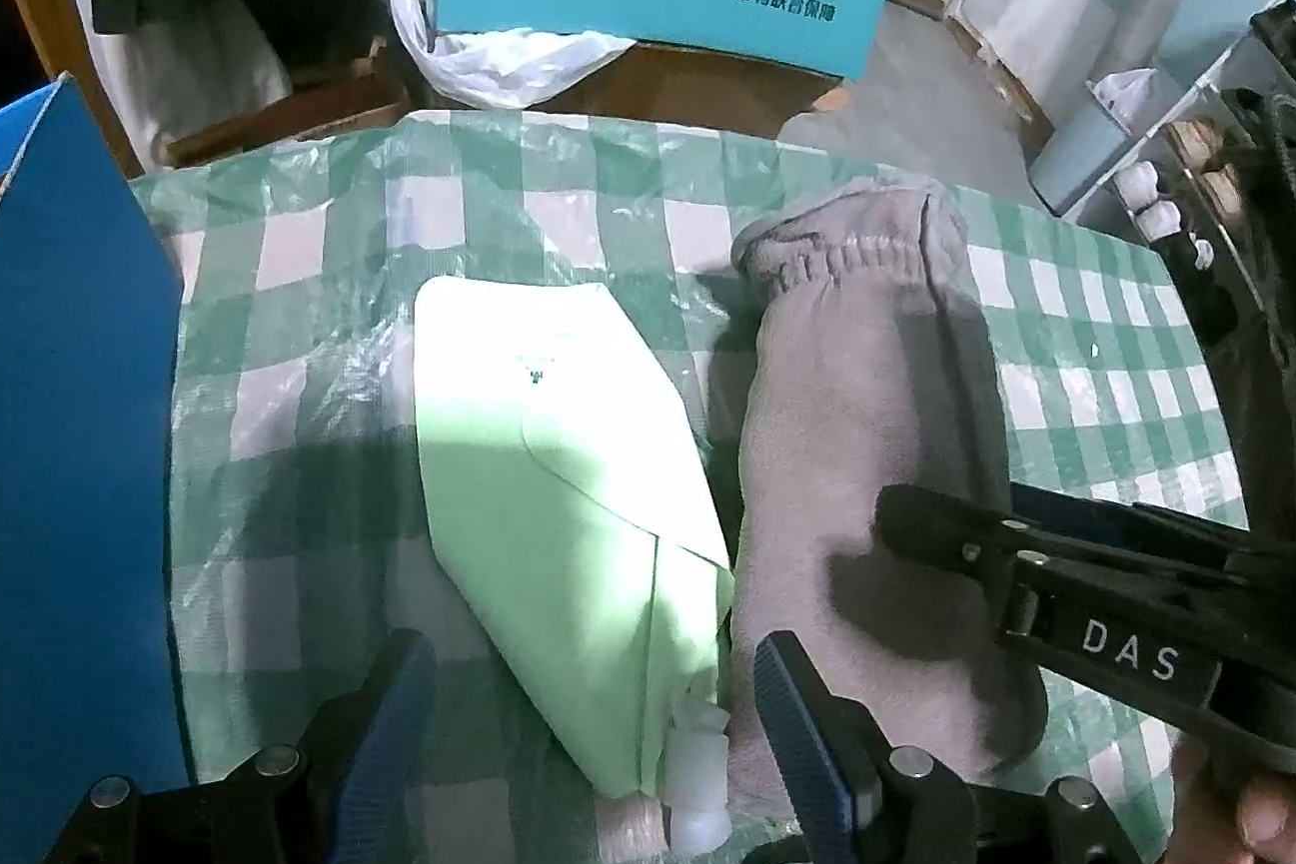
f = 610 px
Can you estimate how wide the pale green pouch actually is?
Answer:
87 millimeters
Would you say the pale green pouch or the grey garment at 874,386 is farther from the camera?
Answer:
the pale green pouch
